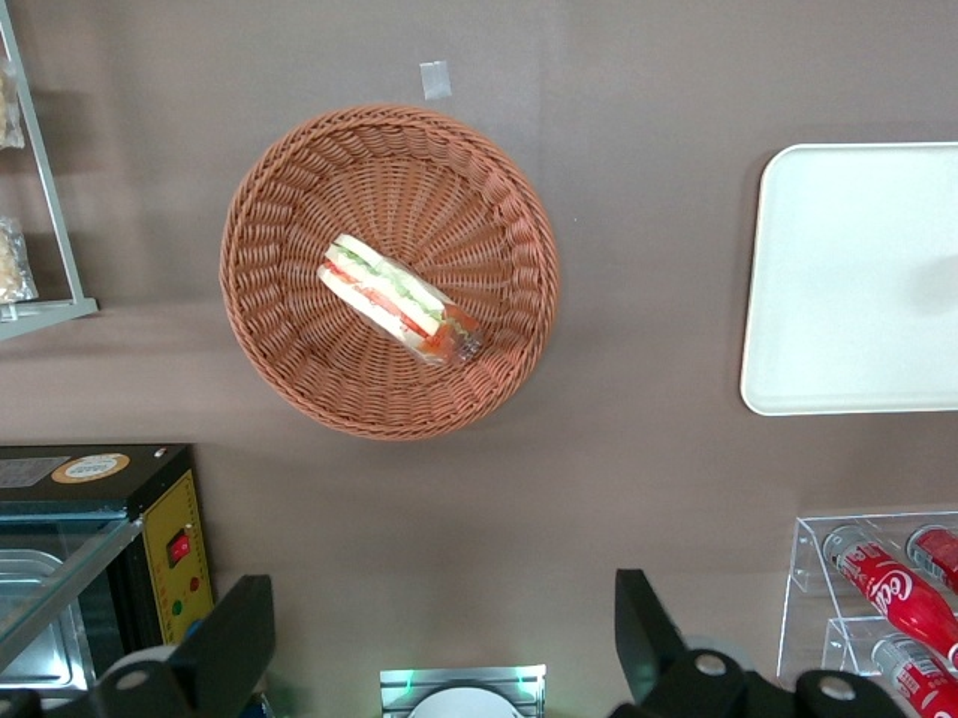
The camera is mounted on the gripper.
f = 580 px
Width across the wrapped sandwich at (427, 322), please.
~50 mm
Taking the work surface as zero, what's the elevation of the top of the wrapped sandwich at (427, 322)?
~125 mm
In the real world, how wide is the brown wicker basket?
~293 mm
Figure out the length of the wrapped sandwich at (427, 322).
~163 mm
